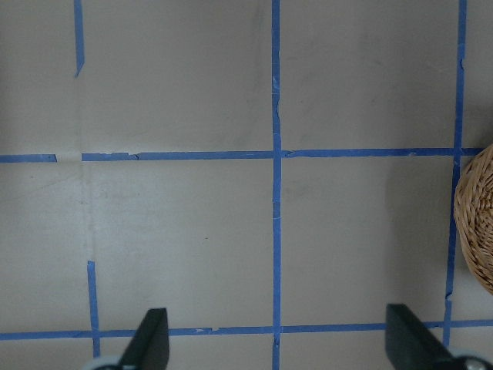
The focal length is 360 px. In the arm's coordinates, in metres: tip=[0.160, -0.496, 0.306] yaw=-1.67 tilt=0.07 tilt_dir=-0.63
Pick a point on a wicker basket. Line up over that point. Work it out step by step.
Wicker basket: at (473, 204)
Where the gripper would land: (251, 219)
Offset right in the picture ~ 0.248 m
Offset up in the picture ~ 0.020 m
Picture right, in the arm's axes = (cos(yaw), sin(yaw)) = (cos(-1.67), sin(-1.67)) = (-0.099, -0.995)
Picture up, in the arm's axes = (-sin(yaw), cos(yaw)) = (0.995, -0.099)
Move = offset right * picture right + offset up * picture up = 0.248 * (-0.099, -0.995) + 0.020 * (0.995, -0.099) = (-0.005, -0.249) m
Goal = tip + move = (0.160, -0.496) + (-0.005, -0.249) = (0.155, -0.745) m
Length of the move = sqrt((-0.005)**2 + (-0.249)**2) = 0.249 m
Lined up before the move (within 0.02 m)? 0.249 >= 0.02, so no
